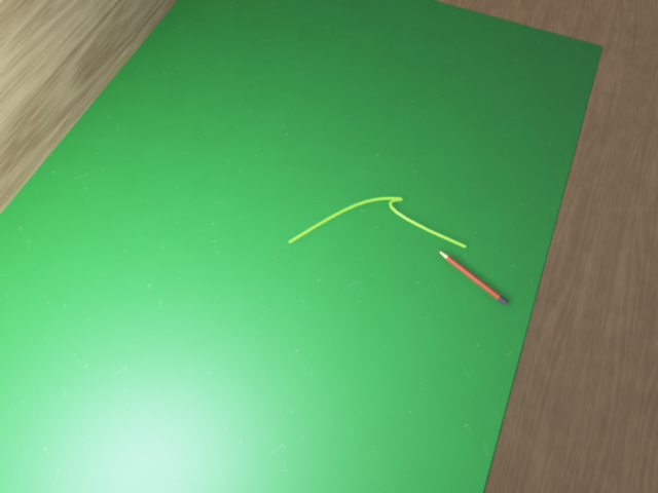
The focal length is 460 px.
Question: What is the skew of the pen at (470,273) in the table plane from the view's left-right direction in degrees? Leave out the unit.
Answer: 43

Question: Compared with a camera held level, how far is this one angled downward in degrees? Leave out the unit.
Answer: 65

